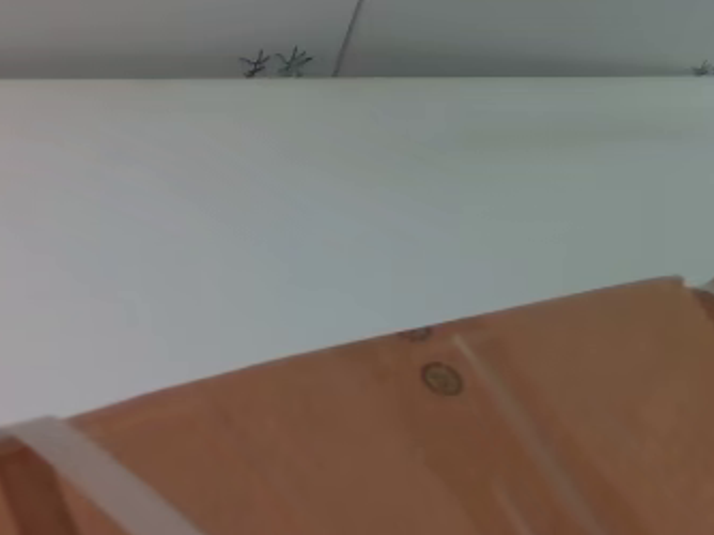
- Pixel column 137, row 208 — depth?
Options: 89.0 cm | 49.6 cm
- 49.6 cm
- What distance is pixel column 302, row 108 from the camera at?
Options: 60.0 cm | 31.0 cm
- 60.0 cm
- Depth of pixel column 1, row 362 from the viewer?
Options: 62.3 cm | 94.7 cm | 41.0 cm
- 41.0 cm
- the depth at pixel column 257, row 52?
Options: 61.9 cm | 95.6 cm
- 61.9 cm
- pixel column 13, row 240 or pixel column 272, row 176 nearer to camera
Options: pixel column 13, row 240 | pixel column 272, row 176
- pixel column 13, row 240
